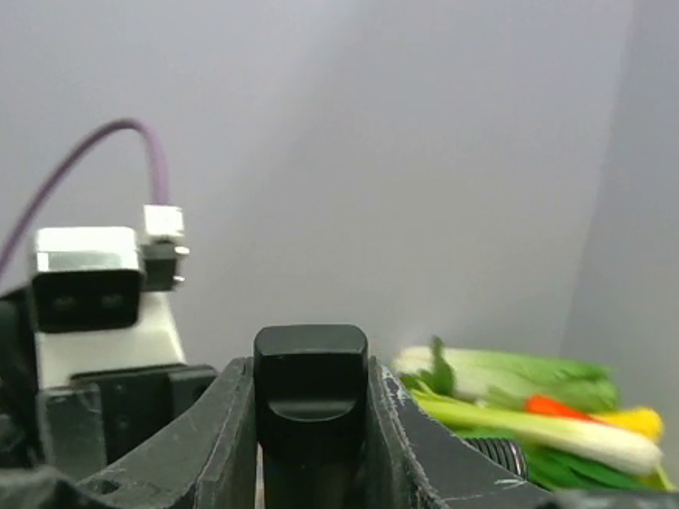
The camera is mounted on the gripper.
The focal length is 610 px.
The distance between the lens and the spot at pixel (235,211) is 28.4 inches.
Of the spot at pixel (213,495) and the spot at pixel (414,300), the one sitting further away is the spot at pixel (414,300).
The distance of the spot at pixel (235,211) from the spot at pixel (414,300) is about 11.4 inches.
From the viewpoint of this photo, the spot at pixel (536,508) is 1.5 inches away.
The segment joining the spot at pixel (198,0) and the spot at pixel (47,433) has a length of 21.1 inches.
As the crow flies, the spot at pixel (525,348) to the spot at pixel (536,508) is 38.8 inches.
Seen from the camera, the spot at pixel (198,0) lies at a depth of 25.2 inches.
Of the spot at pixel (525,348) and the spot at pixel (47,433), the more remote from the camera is the spot at pixel (525,348).
